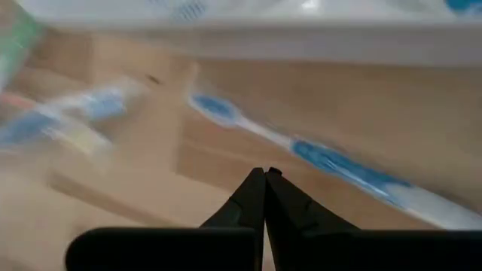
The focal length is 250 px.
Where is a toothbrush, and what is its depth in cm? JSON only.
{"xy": [409, 198], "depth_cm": 12.1}
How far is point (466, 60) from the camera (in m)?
0.111
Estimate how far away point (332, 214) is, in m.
0.066
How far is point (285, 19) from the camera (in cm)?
12.8
